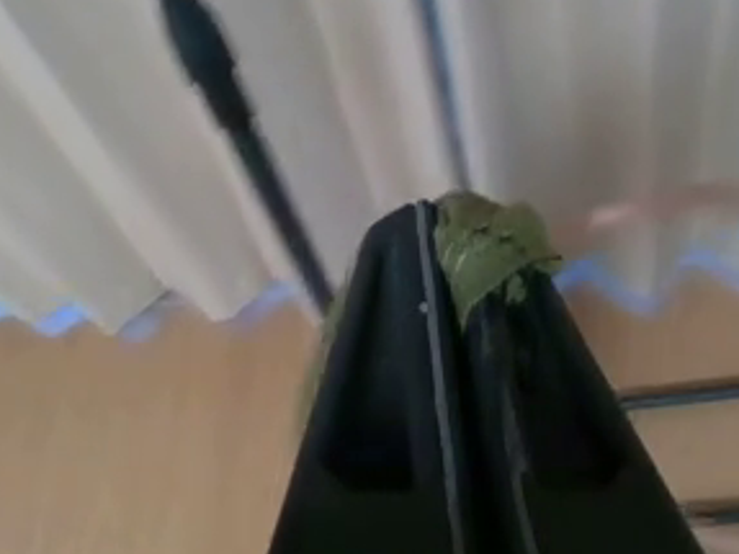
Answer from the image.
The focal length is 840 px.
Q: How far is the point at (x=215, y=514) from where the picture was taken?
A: ~1180 mm.
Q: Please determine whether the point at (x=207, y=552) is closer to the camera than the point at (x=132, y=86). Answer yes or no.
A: No.
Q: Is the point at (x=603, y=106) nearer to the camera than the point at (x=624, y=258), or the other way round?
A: The point at (x=603, y=106).
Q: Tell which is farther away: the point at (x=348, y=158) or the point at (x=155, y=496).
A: The point at (x=155, y=496).
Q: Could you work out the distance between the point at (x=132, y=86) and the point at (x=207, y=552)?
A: ~634 mm.
